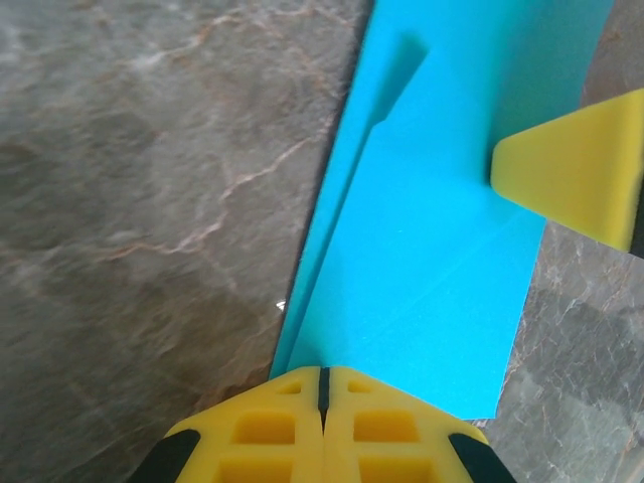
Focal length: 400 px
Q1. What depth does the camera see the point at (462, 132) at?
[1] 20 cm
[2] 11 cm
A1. [2]

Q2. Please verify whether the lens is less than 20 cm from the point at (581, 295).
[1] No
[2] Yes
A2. [2]

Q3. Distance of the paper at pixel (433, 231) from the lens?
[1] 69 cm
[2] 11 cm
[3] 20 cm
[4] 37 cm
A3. [2]

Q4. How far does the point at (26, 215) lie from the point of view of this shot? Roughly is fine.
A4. 6 cm.

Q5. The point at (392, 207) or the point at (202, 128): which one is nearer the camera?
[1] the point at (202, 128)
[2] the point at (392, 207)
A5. [1]

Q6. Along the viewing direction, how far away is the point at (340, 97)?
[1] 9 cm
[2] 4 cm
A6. [1]

